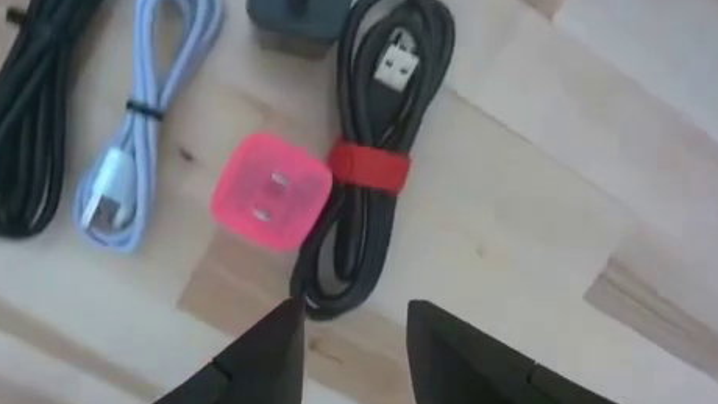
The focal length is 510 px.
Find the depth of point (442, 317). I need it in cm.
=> 9.6 centimeters
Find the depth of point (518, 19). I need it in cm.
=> 21.4 centimeters
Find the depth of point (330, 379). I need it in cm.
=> 21.8 centimeters
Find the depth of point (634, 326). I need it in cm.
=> 24.1 centimeters
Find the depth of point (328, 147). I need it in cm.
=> 20.5 centimeters
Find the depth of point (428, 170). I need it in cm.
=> 21.5 centimeters
